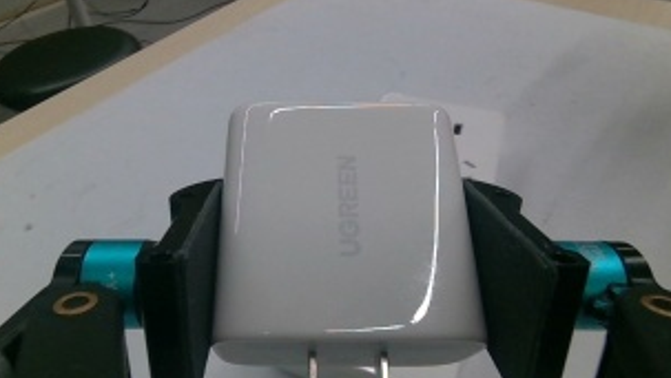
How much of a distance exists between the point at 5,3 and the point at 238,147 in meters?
2.078

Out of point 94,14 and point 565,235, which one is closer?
point 565,235

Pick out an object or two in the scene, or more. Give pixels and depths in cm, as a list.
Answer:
- clamped white charger (339, 233): 9.8 cm

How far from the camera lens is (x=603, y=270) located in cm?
8.4

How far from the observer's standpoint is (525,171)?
0.349 metres

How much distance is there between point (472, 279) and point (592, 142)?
1.074 feet

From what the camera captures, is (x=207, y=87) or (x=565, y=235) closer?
(x=565, y=235)

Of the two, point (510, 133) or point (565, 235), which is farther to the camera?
point (510, 133)

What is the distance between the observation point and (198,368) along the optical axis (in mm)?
82

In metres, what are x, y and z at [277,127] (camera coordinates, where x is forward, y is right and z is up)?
(0.116, -0.014, 0.015)

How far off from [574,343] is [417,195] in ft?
0.624

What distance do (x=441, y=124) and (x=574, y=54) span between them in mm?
434

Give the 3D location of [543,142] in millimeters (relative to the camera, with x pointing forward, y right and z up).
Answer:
(375, 155, 35)

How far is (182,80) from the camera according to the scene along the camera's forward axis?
1.473ft

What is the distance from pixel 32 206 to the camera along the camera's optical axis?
320 millimetres

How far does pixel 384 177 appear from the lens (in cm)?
10.6

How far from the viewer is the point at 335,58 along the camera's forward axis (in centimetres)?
47.8

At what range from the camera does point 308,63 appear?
0.471 meters
